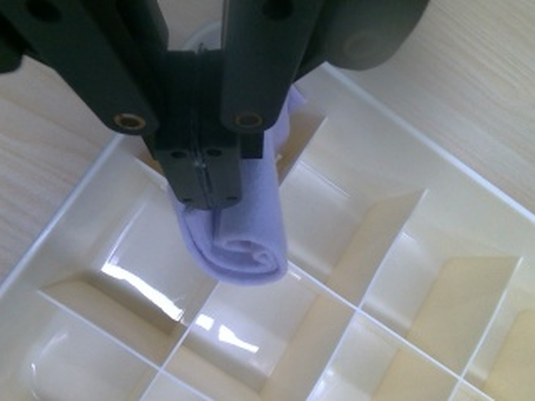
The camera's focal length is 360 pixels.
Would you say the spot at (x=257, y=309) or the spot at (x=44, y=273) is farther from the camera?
The spot at (x=257, y=309)
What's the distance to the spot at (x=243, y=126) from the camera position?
About 7.2 centimetres
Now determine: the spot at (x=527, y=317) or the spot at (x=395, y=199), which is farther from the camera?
The spot at (x=527, y=317)
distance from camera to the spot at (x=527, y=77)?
About 25.6 centimetres
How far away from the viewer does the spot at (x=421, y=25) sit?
About 24.4 centimetres
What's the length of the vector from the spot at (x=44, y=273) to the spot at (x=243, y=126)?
About 10.4 centimetres
